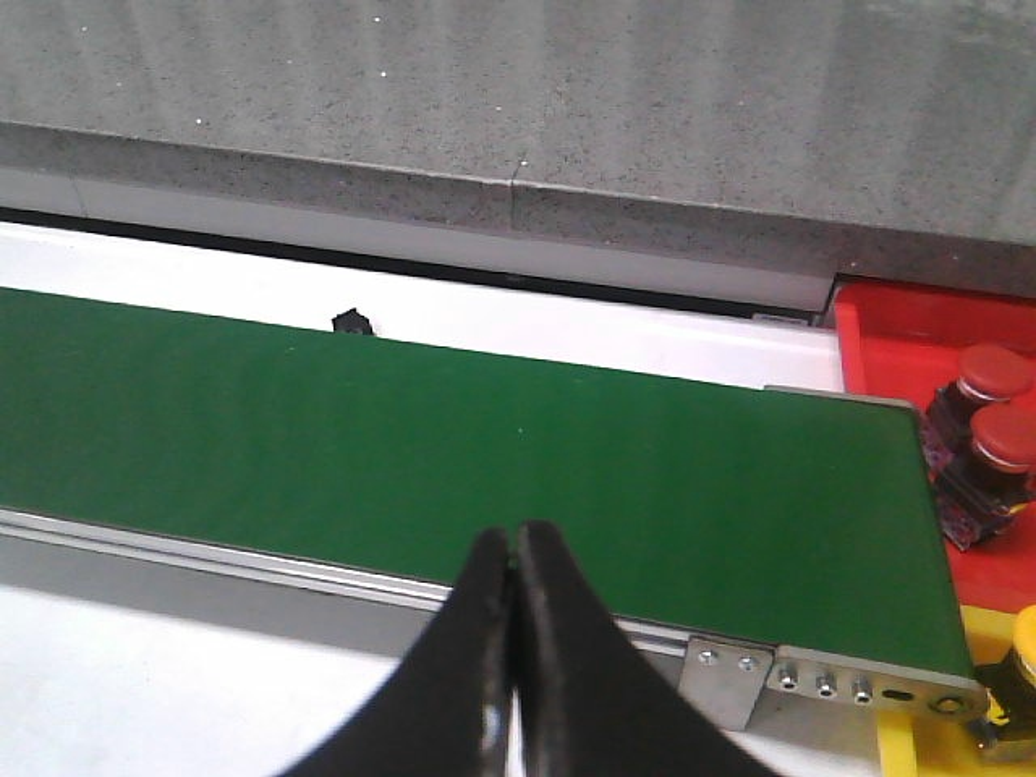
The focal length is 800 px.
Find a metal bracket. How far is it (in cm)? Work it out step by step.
Position in the image: (724, 672)
Endpoints: (683, 674), (760, 691)
Span in pixels = √((760 − 683)² + (691 − 674)²) = 79 px
Real span ≈ 3.1 cm
Depth = focal length × real span ÷ span in pixels = 800 × 3.1 ÷ 79 = 31.4 cm
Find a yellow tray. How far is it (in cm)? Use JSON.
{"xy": [918, 748], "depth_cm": 34.4}
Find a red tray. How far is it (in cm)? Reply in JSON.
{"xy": [904, 335], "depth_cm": 53.8}
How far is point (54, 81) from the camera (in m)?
0.640
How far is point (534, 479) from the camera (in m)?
0.373
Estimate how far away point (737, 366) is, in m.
0.527
